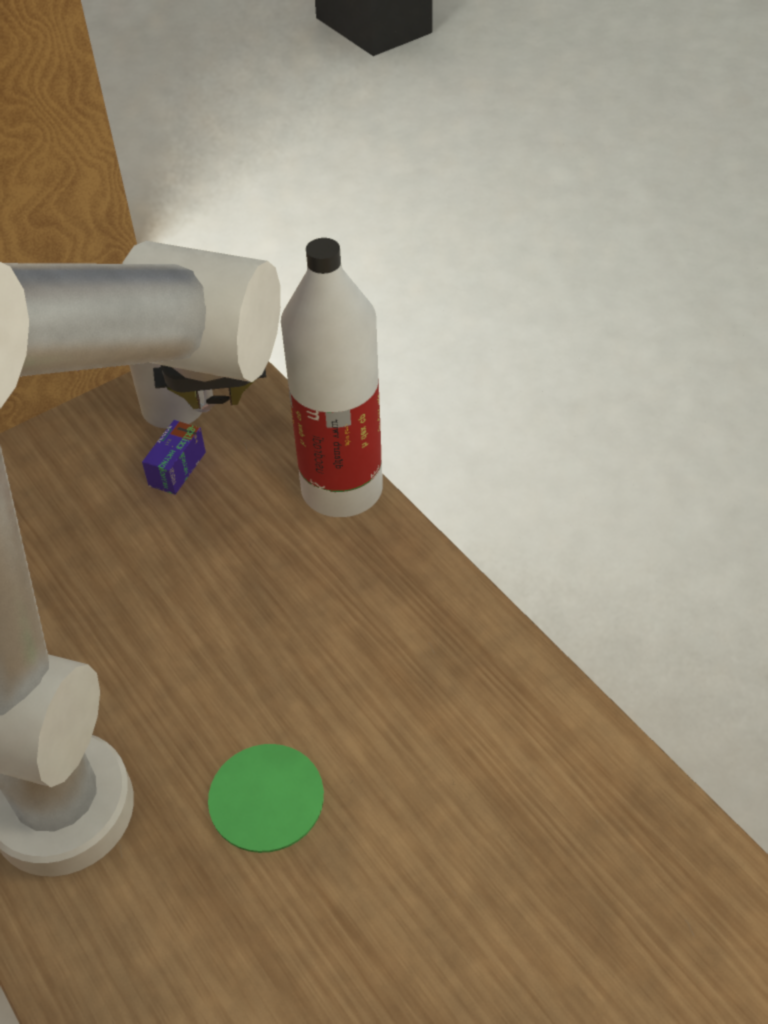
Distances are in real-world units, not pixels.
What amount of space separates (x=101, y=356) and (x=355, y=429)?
384 mm

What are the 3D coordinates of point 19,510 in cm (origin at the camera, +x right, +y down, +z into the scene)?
(-38.8, -0.2, 121.1)

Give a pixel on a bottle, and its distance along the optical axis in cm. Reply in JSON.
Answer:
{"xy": [333, 386], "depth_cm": 105.0}

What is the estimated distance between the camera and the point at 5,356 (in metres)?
0.66

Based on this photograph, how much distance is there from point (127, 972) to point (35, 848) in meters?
0.12

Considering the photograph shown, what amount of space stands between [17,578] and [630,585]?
4.365ft

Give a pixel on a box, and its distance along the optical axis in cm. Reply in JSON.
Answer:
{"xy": [174, 457], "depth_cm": 120.0}

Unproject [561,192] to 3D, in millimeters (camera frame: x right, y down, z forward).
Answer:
(412, -741, 2638)

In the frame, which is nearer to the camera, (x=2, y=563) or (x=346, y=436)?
(x=2, y=563)

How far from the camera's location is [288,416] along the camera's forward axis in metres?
1.29

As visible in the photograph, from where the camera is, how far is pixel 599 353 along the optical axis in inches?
89.81

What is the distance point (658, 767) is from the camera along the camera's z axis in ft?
3.28

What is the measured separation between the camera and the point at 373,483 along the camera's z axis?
3.870 feet

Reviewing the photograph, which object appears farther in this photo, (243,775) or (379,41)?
(379,41)

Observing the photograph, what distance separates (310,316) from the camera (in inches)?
39.66

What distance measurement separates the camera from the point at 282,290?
243.3cm

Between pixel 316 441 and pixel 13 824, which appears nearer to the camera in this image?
pixel 13 824

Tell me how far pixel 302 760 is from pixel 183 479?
365 millimetres

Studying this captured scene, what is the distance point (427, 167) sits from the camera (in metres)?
2.72
